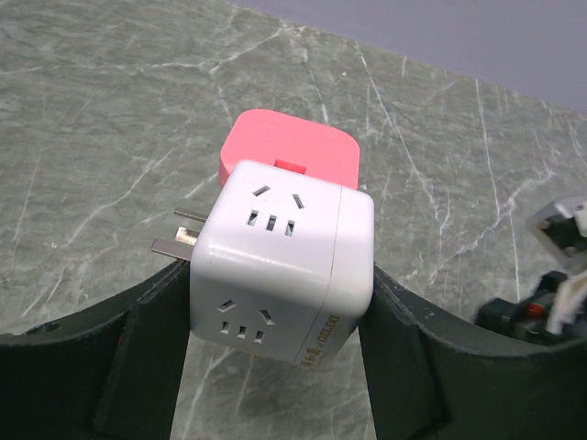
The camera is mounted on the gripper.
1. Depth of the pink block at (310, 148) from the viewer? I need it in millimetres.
About 175 mm.
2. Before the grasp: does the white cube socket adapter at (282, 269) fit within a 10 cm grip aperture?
Yes.
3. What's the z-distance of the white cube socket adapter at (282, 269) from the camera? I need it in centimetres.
About 10.7 cm.
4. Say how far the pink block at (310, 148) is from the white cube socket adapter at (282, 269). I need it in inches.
About 3.3 in.
